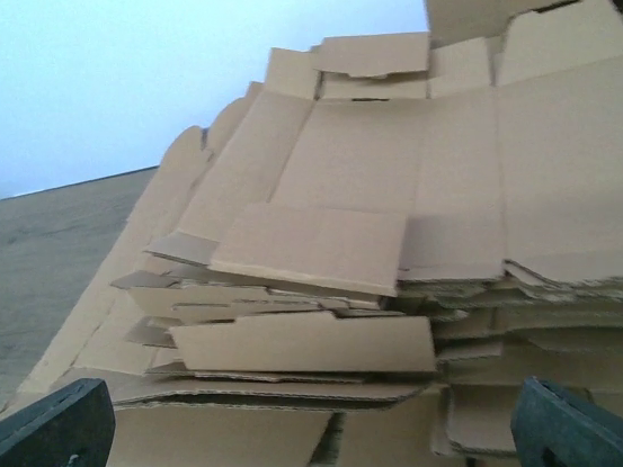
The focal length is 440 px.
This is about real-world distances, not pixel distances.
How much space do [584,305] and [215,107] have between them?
0.40 metres

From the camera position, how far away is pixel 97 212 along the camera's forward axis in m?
0.48

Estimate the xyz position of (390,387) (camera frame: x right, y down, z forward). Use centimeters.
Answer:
(3.3, 6.6, 18.5)

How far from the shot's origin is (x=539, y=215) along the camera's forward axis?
0.23 metres

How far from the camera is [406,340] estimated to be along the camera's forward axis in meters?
0.18

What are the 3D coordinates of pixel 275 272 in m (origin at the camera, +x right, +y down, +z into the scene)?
(-0.016, 0.018, 0.199)

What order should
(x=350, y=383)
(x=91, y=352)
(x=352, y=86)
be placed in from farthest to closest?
(x=352, y=86) > (x=91, y=352) > (x=350, y=383)

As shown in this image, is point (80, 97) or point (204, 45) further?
point (80, 97)

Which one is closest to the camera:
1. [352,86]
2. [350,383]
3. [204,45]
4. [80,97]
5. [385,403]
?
[385,403]

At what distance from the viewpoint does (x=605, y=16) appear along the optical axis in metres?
0.30

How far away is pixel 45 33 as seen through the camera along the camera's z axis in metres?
0.44

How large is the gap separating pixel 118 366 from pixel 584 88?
35.1cm

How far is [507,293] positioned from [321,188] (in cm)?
13.7

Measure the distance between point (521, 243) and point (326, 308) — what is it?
0.336ft

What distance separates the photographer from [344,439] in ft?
0.66

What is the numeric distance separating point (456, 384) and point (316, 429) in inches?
2.79

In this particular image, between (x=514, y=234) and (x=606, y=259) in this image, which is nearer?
(x=606, y=259)

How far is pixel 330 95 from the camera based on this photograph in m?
0.37

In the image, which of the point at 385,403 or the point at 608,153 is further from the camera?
the point at 608,153

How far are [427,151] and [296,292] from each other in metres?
0.15

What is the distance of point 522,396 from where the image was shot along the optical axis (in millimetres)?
91

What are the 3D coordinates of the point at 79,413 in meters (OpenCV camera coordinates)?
(-0.044, 0.034, 0.081)

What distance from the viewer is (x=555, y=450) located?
7.8cm
